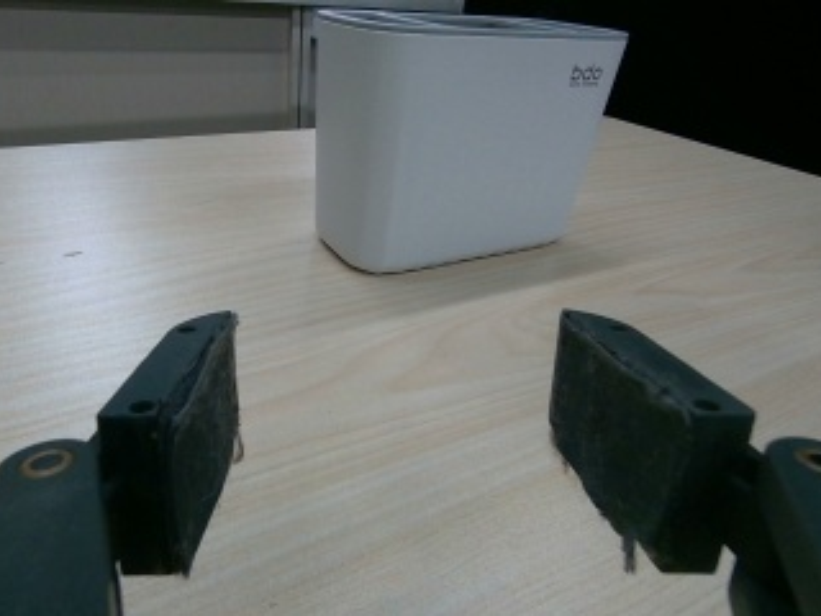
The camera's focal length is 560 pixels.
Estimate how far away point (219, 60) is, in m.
1.487
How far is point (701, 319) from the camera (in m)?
0.263
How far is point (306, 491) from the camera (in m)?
0.159
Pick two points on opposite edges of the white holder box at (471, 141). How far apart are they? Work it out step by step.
Real span ≈ 14.3 cm
Edge pixels: (316, 141), (593, 141)
Apparent span = 593 − 316 = 277 px
